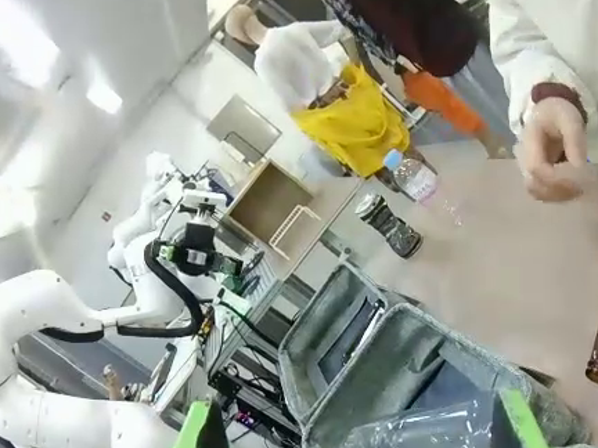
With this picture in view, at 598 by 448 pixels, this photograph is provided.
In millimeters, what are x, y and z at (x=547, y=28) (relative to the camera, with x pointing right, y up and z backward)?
(296, 249, -533)

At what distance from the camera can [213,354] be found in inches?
89.48

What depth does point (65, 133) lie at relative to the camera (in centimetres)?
386.5

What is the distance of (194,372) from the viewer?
2300 mm

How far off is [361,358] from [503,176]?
420 millimetres

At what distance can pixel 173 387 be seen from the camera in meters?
2.26

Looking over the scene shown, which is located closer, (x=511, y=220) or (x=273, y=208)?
(x=511, y=220)

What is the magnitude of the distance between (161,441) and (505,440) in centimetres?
80.8

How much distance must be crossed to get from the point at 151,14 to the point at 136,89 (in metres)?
1.18

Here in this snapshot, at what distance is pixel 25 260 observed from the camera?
4.92m

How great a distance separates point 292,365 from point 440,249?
333 millimetres

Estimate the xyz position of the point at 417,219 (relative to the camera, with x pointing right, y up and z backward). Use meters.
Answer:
(0.238, 0.012, -0.995)

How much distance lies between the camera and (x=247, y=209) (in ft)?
8.65

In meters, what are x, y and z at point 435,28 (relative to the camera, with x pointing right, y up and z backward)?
(0.494, 0.746, -1.748)

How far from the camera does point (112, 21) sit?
127.98 inches

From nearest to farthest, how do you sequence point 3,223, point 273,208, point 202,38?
point 273,208 → point 3,223 → point 202,38

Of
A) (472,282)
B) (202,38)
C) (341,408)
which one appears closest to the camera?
(341,408)

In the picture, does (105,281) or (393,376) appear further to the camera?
(105,281)

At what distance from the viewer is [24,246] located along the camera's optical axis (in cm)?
461.1

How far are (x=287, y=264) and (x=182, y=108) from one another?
3931 millimetres

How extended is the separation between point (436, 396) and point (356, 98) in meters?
1.95

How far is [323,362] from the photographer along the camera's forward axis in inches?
35.30

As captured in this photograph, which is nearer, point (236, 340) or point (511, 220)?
point (511, 220)
